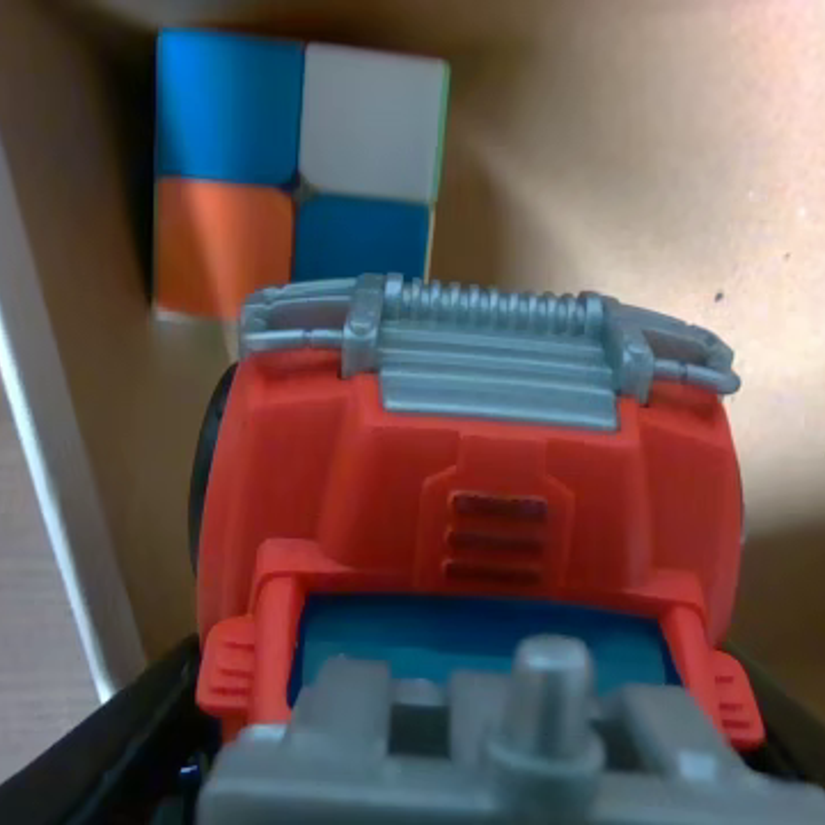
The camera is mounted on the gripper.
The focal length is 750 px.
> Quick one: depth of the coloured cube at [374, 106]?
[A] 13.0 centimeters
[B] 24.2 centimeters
A
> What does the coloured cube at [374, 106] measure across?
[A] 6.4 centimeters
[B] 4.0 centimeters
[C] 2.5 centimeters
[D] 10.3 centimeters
C
